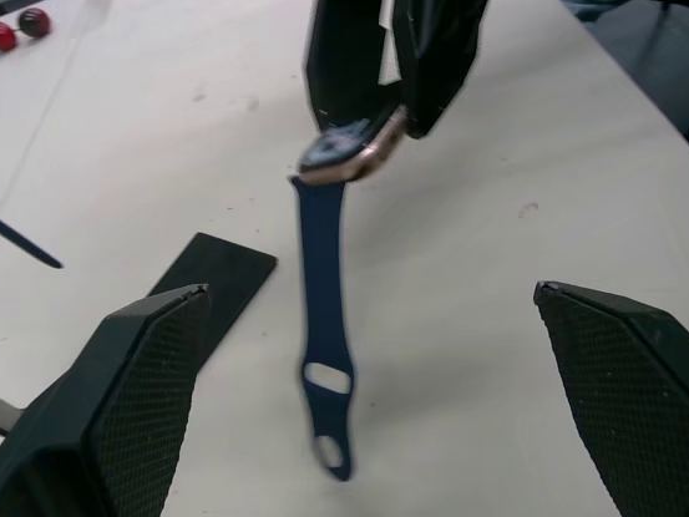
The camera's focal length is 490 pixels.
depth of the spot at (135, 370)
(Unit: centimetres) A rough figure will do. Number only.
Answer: 7
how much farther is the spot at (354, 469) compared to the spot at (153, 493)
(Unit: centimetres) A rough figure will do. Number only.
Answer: 9
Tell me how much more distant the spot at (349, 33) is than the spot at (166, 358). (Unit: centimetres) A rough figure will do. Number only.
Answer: 9
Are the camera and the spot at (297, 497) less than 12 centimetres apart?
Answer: nope
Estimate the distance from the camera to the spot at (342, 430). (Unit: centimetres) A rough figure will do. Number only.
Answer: 15
